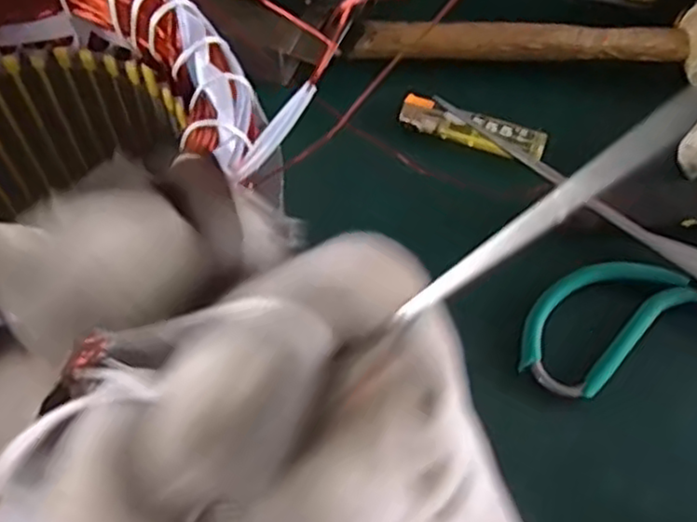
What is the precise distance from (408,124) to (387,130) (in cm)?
1.4

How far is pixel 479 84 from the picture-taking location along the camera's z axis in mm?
434

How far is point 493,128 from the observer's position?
1.345ft

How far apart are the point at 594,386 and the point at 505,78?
0.203 metres

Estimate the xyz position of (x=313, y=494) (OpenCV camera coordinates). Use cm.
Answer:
(-0.4, 3.0, 8.6)

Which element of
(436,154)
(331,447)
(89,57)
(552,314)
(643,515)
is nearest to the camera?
(331,447)

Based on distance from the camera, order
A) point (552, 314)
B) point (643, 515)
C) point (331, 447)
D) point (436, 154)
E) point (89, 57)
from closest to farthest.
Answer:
point (331, 447) < point (89, 57) < point (643, 515) < point (552, 314) < point (436, 154)

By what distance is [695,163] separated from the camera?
0.392 meters

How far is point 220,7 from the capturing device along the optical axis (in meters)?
0.432

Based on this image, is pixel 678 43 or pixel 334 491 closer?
pixel 334 491

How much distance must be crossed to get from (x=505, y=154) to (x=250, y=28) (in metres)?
0.177

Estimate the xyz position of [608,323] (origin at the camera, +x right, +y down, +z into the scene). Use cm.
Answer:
(13.3, 3.2, 35.7)

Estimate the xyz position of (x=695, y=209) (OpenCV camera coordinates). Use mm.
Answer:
(186, -27, 379)

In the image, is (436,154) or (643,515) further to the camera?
(436,154)

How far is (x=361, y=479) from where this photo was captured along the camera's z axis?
8.7cm

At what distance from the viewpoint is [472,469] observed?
4.84 inches

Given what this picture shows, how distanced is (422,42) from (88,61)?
240mm

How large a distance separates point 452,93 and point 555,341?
0.547 feet

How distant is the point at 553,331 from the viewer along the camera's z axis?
0.353 metres

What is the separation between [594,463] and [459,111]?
212mm

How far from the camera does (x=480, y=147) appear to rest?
41.2 centimetres

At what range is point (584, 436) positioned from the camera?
13.27 inches

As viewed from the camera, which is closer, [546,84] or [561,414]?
[561,414]
